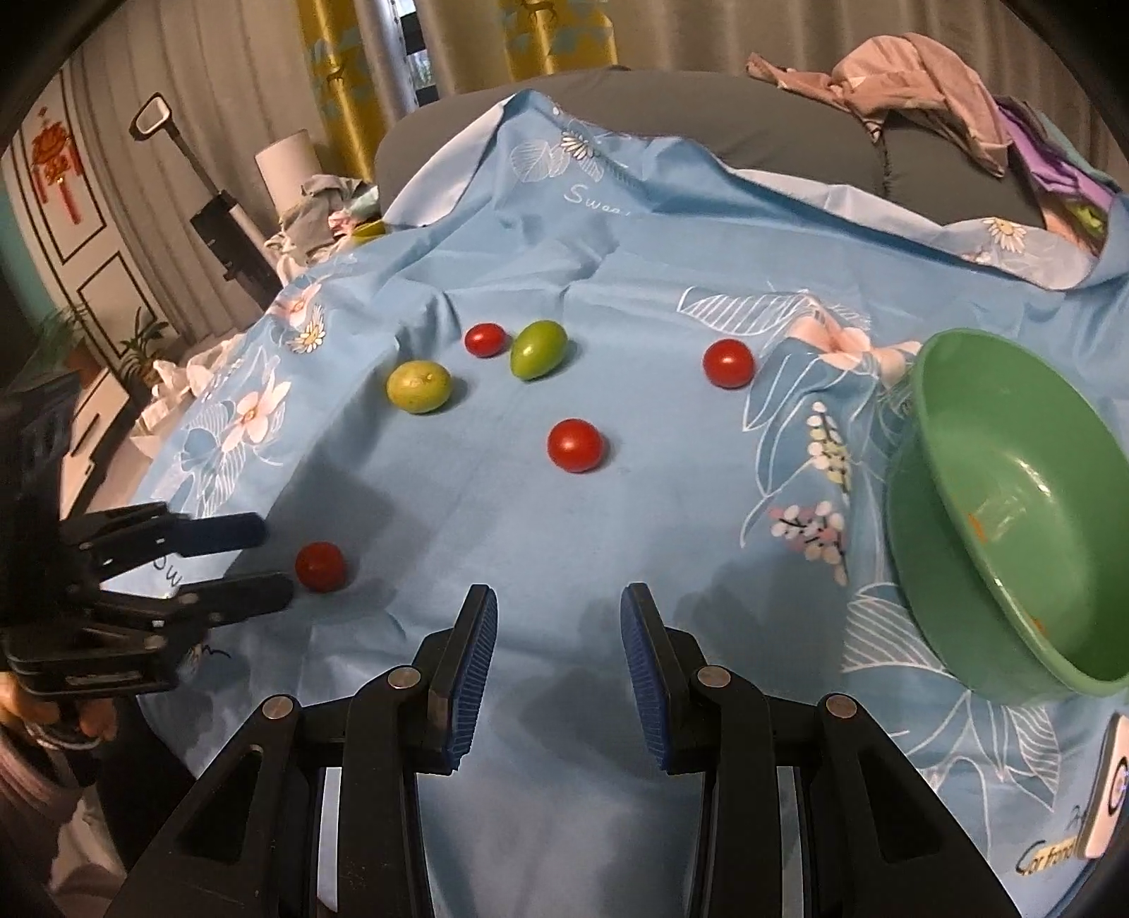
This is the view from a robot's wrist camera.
How far is the green fruit near (x=538, y=349) from the flowered blue cloth near (x=742, y=501)?
A: 15.5 cm
B: 7.8 cm
A
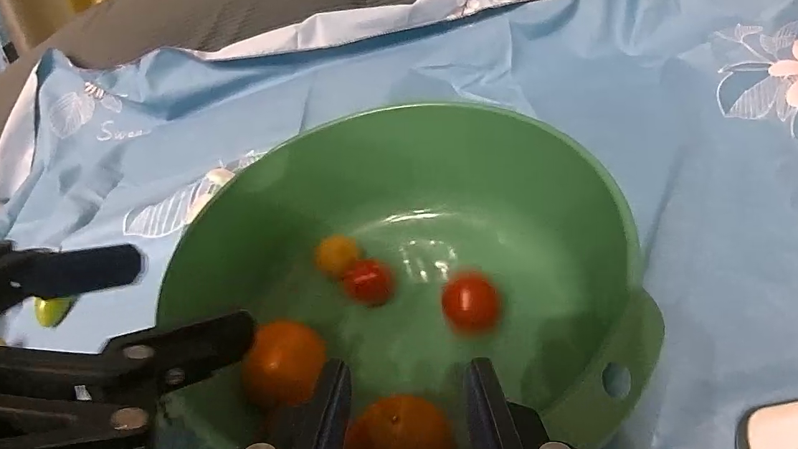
How far is the small yellow fruit near (x=335, y=252) from the bright red tomato near (x=470, y=301)?
A: 4.0 cm
B: 1.9 cm
C: 8.6 cm
C
